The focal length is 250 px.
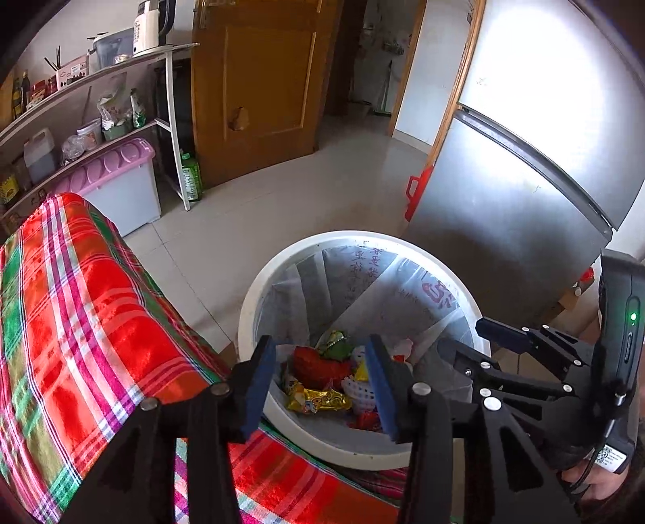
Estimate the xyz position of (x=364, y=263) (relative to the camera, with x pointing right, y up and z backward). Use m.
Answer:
(0.055, 0.016, -0.300)

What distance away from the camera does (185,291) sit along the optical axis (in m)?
0.728

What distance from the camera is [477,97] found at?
1.129 feet

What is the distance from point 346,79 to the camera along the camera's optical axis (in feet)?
6.762

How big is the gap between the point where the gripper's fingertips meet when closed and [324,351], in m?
0.214

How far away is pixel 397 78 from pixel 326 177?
8.808 ft

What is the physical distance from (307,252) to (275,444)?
18.9 centimetres

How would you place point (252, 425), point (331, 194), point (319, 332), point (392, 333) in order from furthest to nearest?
point (331, 194), point (319, 332), point (392, 333), point (252, 425)

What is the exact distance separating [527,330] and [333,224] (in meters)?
0.944

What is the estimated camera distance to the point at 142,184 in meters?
0.730

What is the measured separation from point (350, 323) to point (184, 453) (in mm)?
287

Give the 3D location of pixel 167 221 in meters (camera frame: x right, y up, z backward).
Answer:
(-0.656, 0.240, -0.908)

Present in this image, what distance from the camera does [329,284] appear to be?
1.025 feet

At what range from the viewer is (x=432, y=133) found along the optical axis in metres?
1.827

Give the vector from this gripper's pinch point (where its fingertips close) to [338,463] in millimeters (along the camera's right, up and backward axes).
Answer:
(13, -90, -1)

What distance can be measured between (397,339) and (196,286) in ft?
2.185

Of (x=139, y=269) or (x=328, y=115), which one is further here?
(x=328, y=115)

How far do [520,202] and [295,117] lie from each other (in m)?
1.201

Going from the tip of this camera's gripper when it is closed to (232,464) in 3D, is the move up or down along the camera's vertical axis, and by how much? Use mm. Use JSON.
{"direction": "down", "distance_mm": 57}

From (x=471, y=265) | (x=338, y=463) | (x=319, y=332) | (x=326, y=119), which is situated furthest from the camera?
(x=326, y=119)

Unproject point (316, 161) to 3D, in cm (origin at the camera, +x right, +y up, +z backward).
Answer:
(-1.5, 70.7, -140.8)

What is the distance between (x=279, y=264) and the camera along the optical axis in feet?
0.767

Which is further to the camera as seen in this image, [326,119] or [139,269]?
[326,119]

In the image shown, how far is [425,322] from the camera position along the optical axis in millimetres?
294

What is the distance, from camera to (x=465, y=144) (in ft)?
1.406

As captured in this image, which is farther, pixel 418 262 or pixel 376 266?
pixel 376 266

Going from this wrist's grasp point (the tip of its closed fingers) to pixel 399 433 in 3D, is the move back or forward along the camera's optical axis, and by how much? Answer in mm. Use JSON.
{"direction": "back", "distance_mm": 69}
